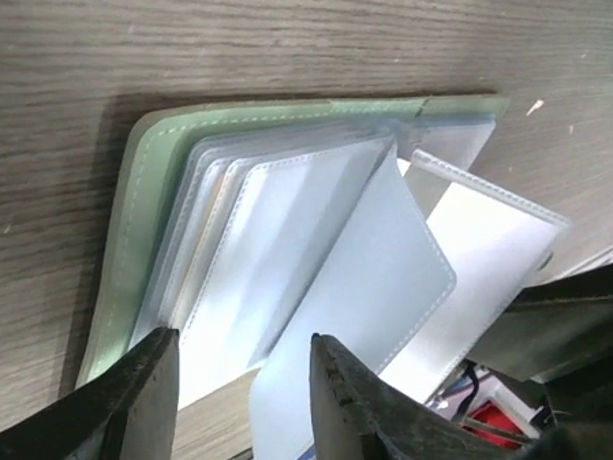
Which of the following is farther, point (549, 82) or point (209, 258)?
point (549, 82)

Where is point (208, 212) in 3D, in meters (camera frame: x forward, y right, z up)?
(0.129, -0.022, 0.004)

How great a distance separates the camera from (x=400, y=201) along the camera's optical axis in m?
0.163

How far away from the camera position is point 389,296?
0.159 m

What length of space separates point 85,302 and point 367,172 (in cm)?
8.5

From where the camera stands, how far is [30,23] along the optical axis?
0.289 ft

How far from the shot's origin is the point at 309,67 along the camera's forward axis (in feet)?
0.461

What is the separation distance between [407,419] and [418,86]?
0.392ft

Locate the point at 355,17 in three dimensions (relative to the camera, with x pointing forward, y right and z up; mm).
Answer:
(141, 11, 49)

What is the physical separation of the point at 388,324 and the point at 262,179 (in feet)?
0.173

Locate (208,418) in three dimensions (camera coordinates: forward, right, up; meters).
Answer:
(0.234, -0.040, -0.077)

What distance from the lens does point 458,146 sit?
0.212 m

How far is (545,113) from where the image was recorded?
10.64 inches

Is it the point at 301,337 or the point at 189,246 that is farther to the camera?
the point at 301,337

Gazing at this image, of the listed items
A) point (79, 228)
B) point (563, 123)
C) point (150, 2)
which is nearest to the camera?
point (150, 2)

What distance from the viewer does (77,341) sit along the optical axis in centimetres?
14.4

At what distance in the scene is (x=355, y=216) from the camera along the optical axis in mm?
179

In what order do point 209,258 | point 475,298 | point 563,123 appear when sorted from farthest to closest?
1. point 563,123
2. point 475,298
3. point 209,258

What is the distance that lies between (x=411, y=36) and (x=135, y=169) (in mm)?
86

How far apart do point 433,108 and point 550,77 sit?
82mm

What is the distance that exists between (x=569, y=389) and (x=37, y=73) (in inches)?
8.25

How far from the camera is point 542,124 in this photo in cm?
27.7

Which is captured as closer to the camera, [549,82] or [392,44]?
[392,44]
